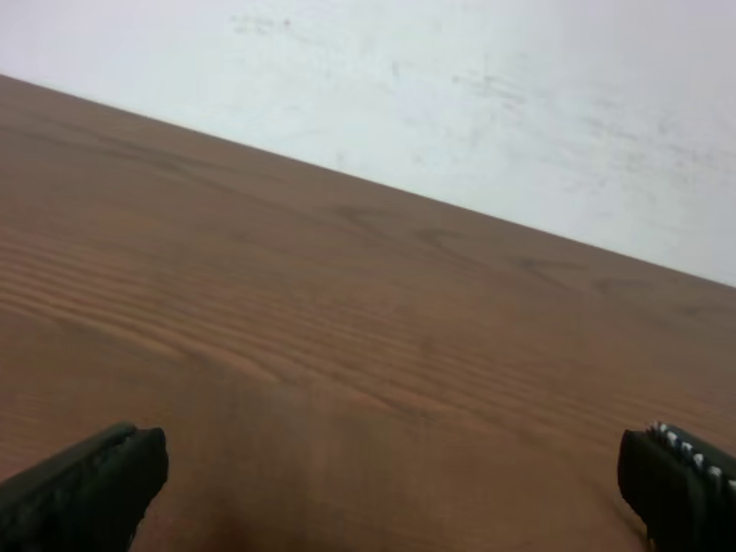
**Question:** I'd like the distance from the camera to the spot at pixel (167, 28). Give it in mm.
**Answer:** 556 mm.

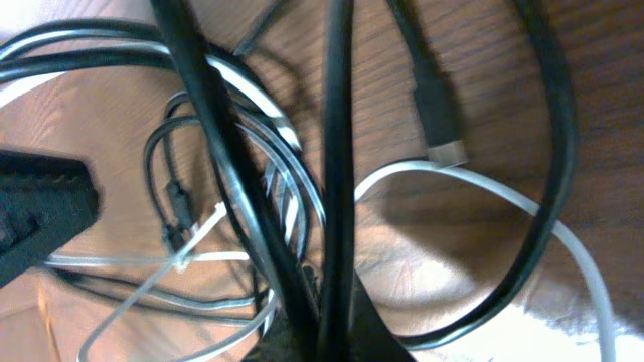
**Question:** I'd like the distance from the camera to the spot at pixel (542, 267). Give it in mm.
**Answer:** 87 mm.

